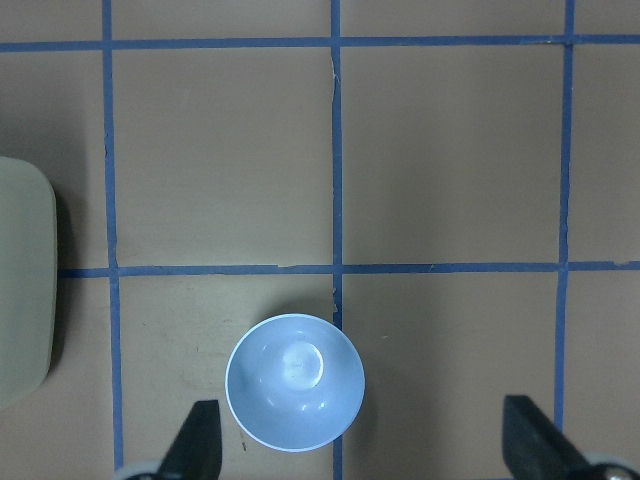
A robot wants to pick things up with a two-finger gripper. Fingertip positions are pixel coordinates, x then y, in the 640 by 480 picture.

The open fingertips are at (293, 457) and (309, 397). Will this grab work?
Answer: Yes

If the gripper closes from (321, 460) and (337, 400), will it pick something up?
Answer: No

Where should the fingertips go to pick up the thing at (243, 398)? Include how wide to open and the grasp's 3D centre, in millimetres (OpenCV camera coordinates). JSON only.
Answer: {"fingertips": [[307, 386], [381, 400]], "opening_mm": 75, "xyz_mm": [22, 152, 467]}

